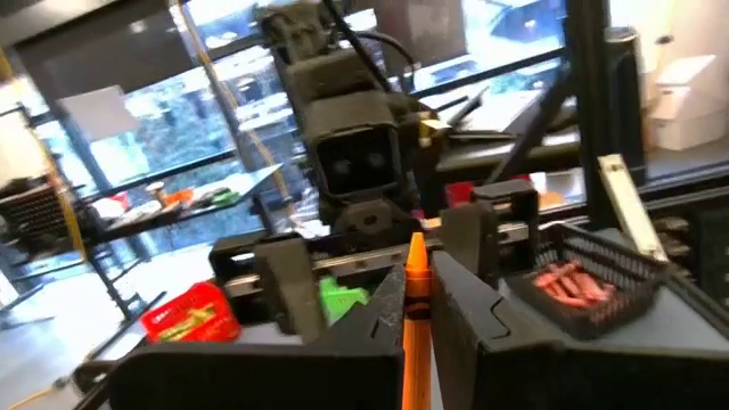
Distance of the surface at (x=121, y=337) from camera < 1 m? Return a boolean.

false

What depth would a depth sensor at the camera report for the orange crayon at (x=416, y=298)?

0.09 m

Estimate how far from the lens the surface at (x=611, y=169) is.

0.48 m

Report the depth value at the surface at (x=82, y=171).

3.27 m

Is the surface at (x=58, y=33) more remote from the camera than the surface at (x=8, y=228)? Return a boolean.

true

Given the surface at (x=308, y=355) and the surface at (x=428, y=47), return the one closer to the camera.

the surface at (x=308, y=355)

If you measured straight from the surface at (x=82, y=171) to the surface at (x=308, y=355) with a ruler, what would you get?

4.13 m

If you measured straight from the surface at (x=121, y=337) to the orange crayon at (x=416, y=298) with a ruler, what would you get?

3.16 m

